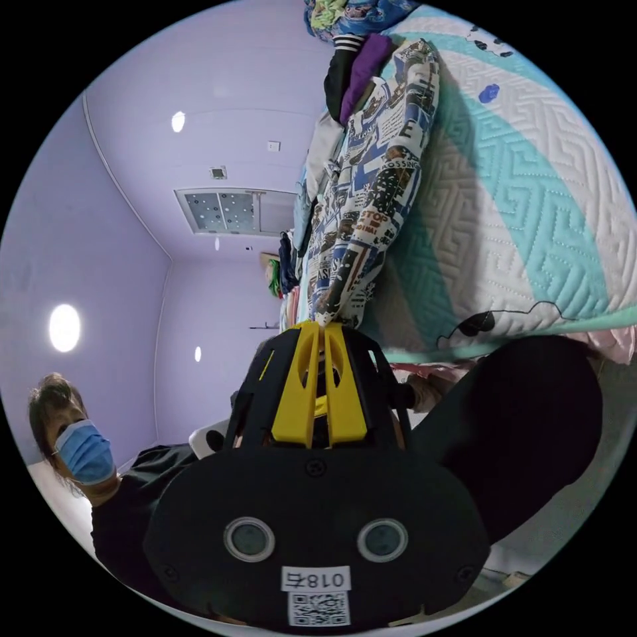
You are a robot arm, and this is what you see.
Prompt: The spot at column 239, row 303: more than 2 metres from the lens or not? Reply YES or NO.
Response: YES.

Prompt: How far is the spot at column 232, row 303 from where the picture was taken, in m? Digits only.
Response: 2.76

Prompt: Which lies at a shorter distance from the camera: the spot at column 201, row 207 or the spot at column 259, row 423?
Response: spot at column 259, row 423

Prompt: Could you check if the spot at column 176, row 215 is closer to the camera than 1.3 metres? Reply YES or NO.
Response: NO.

Prompt: Quick one: depth of the spot at column 265, row 204, in m? Digits only.
Response: 1.70

